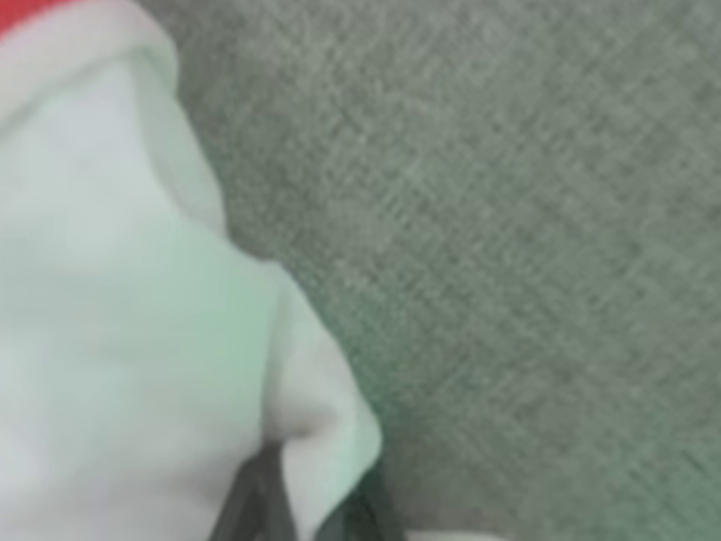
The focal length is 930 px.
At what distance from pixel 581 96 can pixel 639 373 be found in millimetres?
24

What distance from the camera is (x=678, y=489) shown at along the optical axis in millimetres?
82

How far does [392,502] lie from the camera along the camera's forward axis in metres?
0.08

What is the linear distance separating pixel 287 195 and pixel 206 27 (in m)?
0.02

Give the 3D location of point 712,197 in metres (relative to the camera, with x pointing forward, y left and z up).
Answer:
(0.081, -0.030, 0.006)

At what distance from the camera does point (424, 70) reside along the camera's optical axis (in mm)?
82

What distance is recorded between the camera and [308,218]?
0.08 metres

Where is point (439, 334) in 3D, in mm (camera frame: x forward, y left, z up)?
(82, -7, -6)

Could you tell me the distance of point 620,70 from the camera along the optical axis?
0.08m

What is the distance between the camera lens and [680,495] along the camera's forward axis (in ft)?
0.27

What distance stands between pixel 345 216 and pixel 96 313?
0.02 m

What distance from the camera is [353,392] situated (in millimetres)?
84

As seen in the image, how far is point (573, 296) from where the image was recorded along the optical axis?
8.2 cm

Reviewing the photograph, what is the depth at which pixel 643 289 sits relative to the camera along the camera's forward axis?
0.08m

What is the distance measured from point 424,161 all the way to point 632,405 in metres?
0.03

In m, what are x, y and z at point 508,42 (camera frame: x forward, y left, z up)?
(0.082, -0.012, 0.019)

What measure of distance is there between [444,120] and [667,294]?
0.02 m
